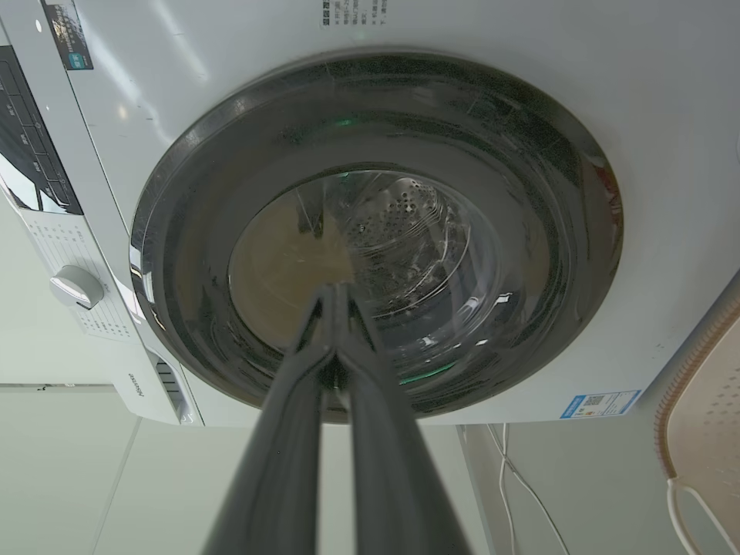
From the viewpoint of this photo, the spot at pixel [566, 426] is 34 inches away.
From the viewpoint of this photo, the spot at pixel [668, 280] is 19 inches away.
From the viewpoint of this photo, the spot at pixel [64, 217] is 15 inches away.
From the viewpoint of this photo, the spot at pixel [385, 50] is 11 inches away.
From the viewpoint of this photo, the spot at pixel [240, 174] is 12 inches away.
From the viewpoint of this photo, the spot at pixel [698, 324] is 21 inches away.
